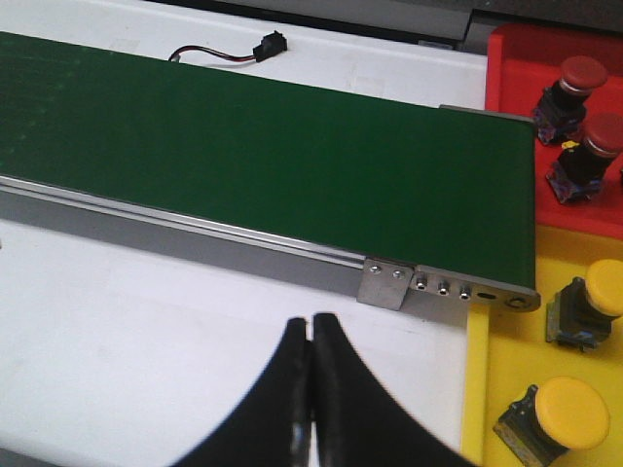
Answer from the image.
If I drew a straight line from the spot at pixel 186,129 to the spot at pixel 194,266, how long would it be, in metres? 0.110 metres
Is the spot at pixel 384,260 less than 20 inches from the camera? yes
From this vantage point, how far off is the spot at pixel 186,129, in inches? 14.9 inches
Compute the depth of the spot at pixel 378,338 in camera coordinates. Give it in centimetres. 36.1 centimetres
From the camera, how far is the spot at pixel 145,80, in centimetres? 40.9 centimetres
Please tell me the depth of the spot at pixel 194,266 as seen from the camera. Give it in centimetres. 39.4 centimetres
